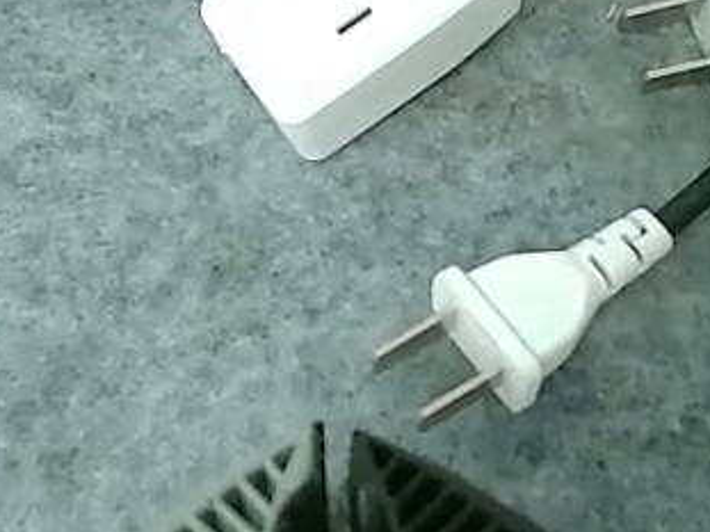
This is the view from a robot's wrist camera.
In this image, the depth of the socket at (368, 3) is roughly fifteen centimetres.
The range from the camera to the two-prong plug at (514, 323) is fourteen centimetres.
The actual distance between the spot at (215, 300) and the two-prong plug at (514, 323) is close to four centimetres.
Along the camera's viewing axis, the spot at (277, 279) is sixteen centimetres out.
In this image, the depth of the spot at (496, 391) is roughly fifteen centimetres.
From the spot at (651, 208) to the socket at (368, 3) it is five centimetres.
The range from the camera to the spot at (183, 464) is fifteen centimetres.
